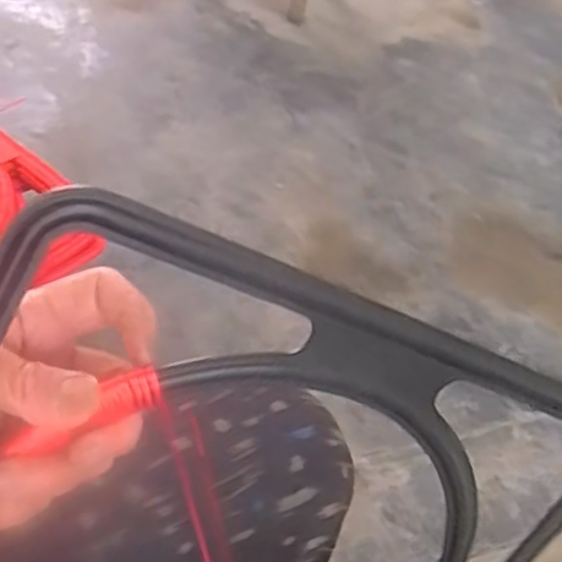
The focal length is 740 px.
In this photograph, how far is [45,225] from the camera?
0.234m

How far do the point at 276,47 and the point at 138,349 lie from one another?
136.0 cm

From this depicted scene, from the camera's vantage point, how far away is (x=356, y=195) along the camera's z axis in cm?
132.4

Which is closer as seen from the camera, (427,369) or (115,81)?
(427,369)

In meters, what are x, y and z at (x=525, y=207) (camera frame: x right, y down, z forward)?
(0.416, -0.125, 1.376)

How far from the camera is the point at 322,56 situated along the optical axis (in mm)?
1559

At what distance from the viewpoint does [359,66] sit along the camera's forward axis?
155.0 cm

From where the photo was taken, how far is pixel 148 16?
5.109 feet

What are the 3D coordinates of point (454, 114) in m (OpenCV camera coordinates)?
(0.325, -0.318, 1.506)

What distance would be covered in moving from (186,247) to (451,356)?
0.128 m

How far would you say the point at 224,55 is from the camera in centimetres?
151.7

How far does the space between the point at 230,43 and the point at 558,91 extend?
26.01 inches

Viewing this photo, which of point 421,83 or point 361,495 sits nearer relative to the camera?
point 361,495

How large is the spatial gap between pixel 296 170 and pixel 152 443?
0.959 metres

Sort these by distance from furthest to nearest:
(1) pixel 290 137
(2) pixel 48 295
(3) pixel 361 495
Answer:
(1) pixel 290 137 → (3) pixel 361 495 → (2) pixel 48 295

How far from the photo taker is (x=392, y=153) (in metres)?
1.396

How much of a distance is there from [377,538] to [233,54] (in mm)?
1010

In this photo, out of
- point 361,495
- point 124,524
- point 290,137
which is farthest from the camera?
point 290,137

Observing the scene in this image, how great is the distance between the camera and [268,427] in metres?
0.458

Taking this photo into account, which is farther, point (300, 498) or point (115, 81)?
point (115, 81)

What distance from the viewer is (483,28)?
1697 millimetres

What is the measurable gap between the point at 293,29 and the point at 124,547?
139.5cm

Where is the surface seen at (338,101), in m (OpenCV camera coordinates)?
(0.103, -0.343, 1.465)
